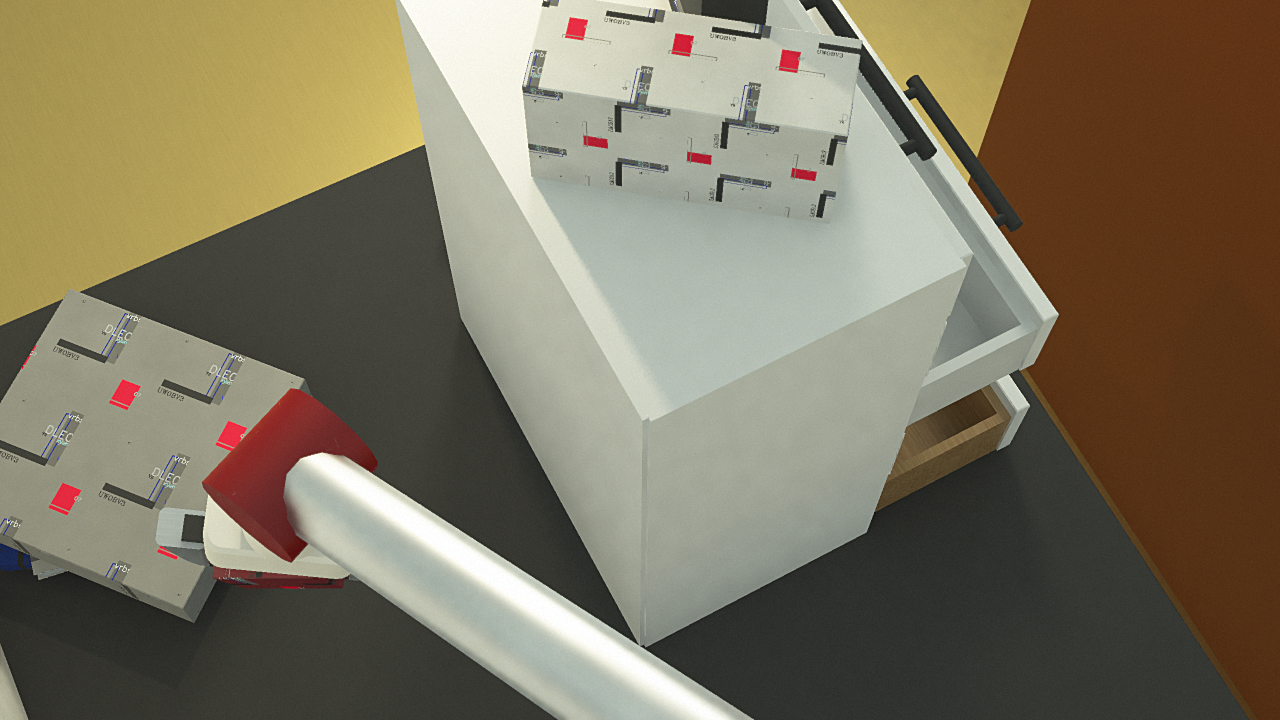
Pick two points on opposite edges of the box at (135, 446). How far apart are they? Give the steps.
Actual span ≈ 20.5 cm
Edges: (82, 576), (183, 332)
Span in pixels = √((183 - 82)² + (576 - 332)²) = 264 px
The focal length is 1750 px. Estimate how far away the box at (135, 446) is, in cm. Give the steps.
Distance from the camera = focal length · actual span / span in pixels = 1750 · 20.5 / 264 = 135.9 cm
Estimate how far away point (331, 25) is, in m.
2.531
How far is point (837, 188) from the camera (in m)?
0.985
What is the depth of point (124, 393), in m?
1.355
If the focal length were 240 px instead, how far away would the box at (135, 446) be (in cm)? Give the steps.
Distance from the camera = focal length · actual span / span in pixels = 240 · 20.5 / 264 = 18.6 cm
